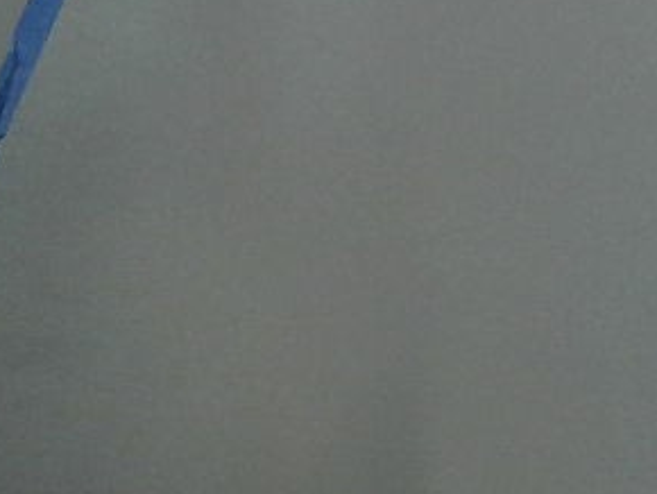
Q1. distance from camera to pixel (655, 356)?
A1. 26 cm

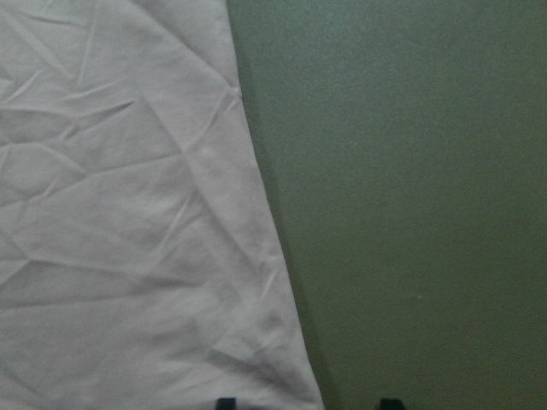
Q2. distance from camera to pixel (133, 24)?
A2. 16 cm

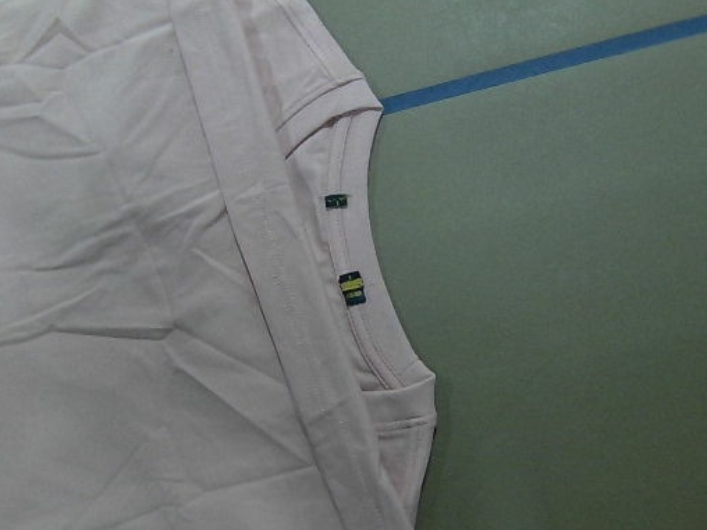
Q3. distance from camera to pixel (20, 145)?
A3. 41 cm

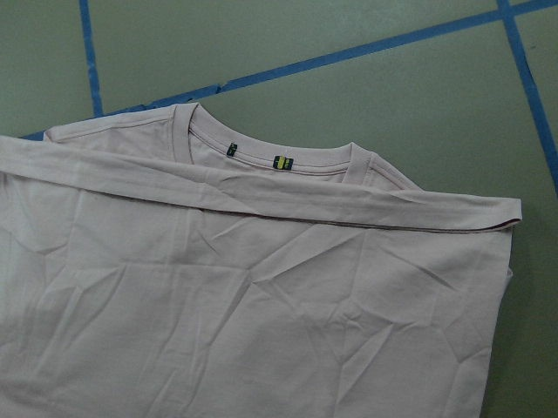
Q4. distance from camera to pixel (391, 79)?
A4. 36 cm

